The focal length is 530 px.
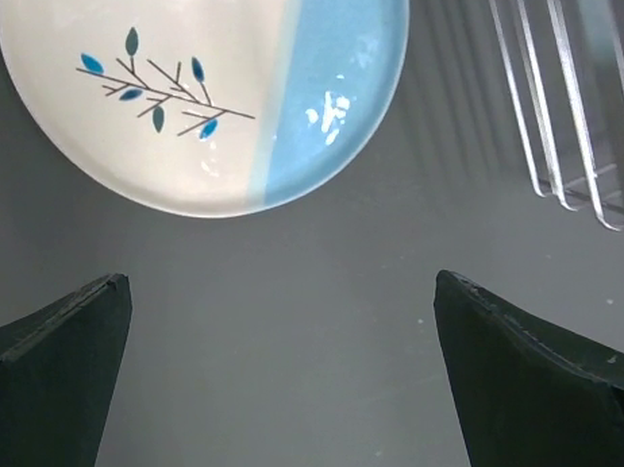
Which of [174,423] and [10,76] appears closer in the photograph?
[10,76]

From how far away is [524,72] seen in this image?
331mm

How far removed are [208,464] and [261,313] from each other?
0.100m

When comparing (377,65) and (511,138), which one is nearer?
(377,65)

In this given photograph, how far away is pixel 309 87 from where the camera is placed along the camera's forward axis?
289 mm

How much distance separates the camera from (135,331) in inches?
11.45

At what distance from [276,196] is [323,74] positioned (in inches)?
2.83

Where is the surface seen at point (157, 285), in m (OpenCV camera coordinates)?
(-0.086, 0.029, 0.290)

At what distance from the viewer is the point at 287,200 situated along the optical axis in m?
0.292

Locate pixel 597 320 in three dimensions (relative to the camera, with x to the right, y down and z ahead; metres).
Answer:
(0.202, 0.062, 0.388)

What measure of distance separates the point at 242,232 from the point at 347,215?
0.064 m

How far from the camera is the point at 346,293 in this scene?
0.325 metres

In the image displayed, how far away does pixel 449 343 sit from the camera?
13.8 cm

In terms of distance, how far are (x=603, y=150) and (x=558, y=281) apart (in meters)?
0.092

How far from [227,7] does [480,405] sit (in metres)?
0.231

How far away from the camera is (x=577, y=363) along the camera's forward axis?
0.279 feet

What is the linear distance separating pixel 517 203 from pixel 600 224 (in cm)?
6.9

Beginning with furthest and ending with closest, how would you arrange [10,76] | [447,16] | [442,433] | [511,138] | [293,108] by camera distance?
[442,433] → [511,138] → [447,16] → [293,108] → [10,76]

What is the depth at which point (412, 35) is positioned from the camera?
0.305m

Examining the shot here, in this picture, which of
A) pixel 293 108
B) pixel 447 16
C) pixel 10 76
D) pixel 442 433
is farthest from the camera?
pixel 442 433

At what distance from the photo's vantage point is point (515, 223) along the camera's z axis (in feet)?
1.152

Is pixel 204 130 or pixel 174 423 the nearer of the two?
pixel 204 130

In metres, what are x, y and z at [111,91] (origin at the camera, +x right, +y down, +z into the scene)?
(-0.102, -0.072, 0.258)
